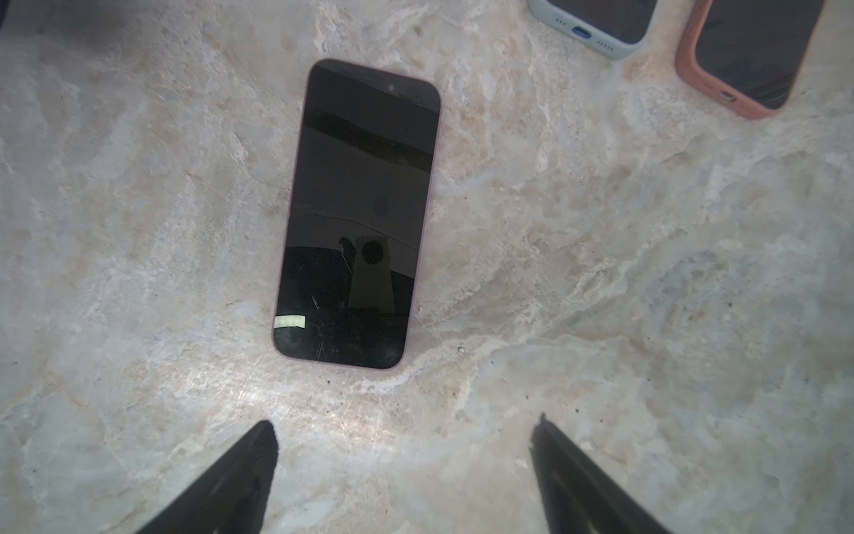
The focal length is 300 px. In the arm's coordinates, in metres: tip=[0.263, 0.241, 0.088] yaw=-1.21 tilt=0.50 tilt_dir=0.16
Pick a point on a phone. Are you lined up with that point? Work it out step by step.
Phone: pixel (358, 217)
Going straight down, the gripper lands at: (387, 367)
Gap right in the image ≈ -0.016 m
Gap up in the image ≈ 0.078 m
Image right, in the arm's axes = (cos(yaw), sin(yaw)) = (cos(-1.21), sin(-1.21)) = (0.353, -0.936)
Image up, in the arm's axes = (-sin(yaw), cos(yaw)) = (0.936, 0.353)
Move = gap right × image right + gap up × image up = -0.016 × (0.353, -0.936) + 0.078 × (0.936, 0.353) = (0.067, 0.043) m
Target = tip + move = (0.263, 0.241) + (0.067, 0.043) = (0.330, 0.284) m
Length of the move = √(0.067² + 0.043²) = 0.080 m
Lined up (within 0.02 m)? 0.080 ≥ 0.02, so no
